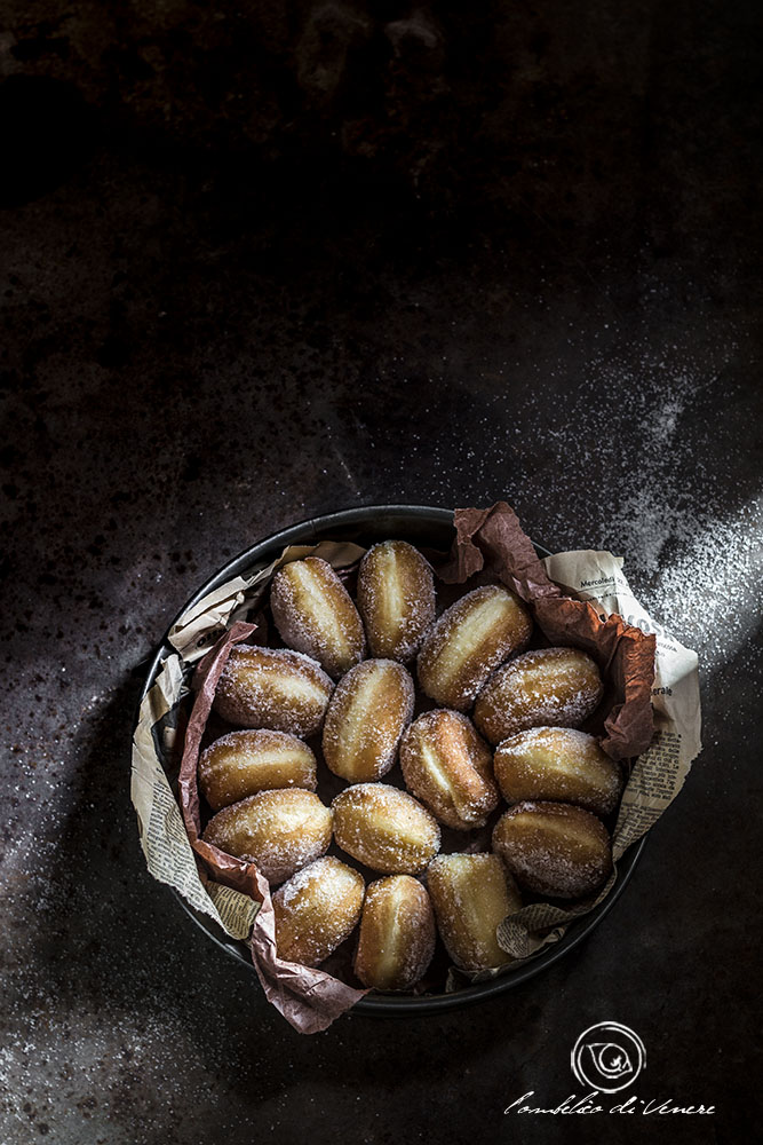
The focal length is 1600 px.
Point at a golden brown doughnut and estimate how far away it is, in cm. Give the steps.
Position in the image: (273, 830)
Edge pixels: (201, 836), (331, 828)
Apparent size = √((331 - 201)² + (836 - 828)²) = 130 px
True size ≈ 6.5 cm
Depth = focal length · true size / apparent size = 1600 · 6.5 / 130 = 80.0 cm
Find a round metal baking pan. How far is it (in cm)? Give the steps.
Position in the image: (422, 536)
Edge pixels: (319, 519), (474, 1000)
Apparent size = √((474 - 319)² + (1000 - 519)²) = 505 px
True size ≈ 26.5 cm
Depth = focal length · true size / apparent size = 1600 · 26.5 / 505 = 84.0 cm
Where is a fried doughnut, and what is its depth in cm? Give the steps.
Position in the image: (539, 693)
Edge pixels: (475, 716), (599, 672)
Apparent size = √((599 - 475)² + (716 - 672)²) = 132 px
True size ≈ 6.8 cm
Depth = focal length · true size / apparent size = 1600 · 6.8 / 132 = 82.4 cm
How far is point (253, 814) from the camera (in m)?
0.803
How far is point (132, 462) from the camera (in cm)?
95.7
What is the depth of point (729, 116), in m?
1.020
